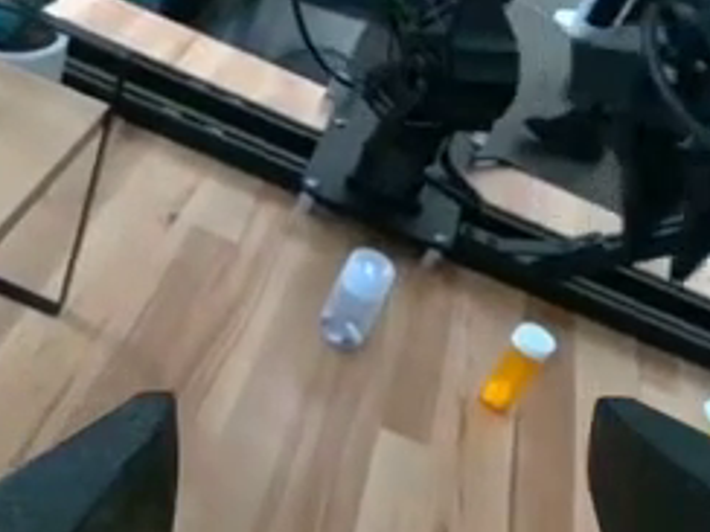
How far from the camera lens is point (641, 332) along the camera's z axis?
2.498 ft

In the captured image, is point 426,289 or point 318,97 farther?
point 318,97

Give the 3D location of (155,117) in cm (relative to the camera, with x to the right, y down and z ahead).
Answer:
(-15.8, -11.7, 73.9)

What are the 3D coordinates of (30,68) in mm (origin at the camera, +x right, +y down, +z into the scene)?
(-217, -132, 622)

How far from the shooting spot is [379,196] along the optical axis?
73.5 centimetres

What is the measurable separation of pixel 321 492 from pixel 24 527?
47.3cm

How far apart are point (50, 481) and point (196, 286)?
550 millimetres

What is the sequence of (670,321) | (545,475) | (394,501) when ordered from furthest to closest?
(670,321) → (545,475) → (394,501)

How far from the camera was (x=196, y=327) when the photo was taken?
1.949 feet

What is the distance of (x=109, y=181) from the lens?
0.673m

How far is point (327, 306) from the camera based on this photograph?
63.7cm

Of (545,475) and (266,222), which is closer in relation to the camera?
(545,475)

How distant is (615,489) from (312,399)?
0.491 metres

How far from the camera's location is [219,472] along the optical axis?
0.516 meters

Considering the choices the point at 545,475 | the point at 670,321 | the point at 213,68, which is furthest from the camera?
the point at 213,68

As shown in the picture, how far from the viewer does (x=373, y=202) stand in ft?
2.406

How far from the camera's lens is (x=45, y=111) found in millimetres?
453

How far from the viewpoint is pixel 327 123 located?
2.721 ft

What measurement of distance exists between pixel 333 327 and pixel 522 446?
14.6 centimetres

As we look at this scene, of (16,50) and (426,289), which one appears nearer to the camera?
(16,50)

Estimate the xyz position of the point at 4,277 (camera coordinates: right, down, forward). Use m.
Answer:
(-0.214, 0.007, 0.566)

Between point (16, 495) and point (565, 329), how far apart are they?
0.688 meters

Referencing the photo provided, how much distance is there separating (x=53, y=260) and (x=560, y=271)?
384mm
